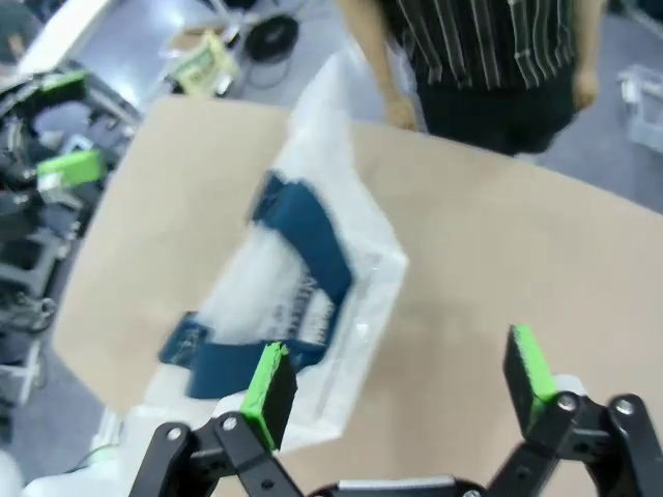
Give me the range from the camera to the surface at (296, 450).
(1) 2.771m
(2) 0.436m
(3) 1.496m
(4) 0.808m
(2) 0.436m

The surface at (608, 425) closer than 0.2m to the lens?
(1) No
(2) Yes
(2) Yes

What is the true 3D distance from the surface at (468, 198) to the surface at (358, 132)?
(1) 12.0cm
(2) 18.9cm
(2) 18.9cm

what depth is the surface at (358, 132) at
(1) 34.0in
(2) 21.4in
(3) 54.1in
(2) 21.4in

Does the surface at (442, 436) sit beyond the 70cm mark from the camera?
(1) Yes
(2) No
(2) No

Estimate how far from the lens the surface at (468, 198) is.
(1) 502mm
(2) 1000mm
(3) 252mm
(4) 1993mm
(1) 502mm

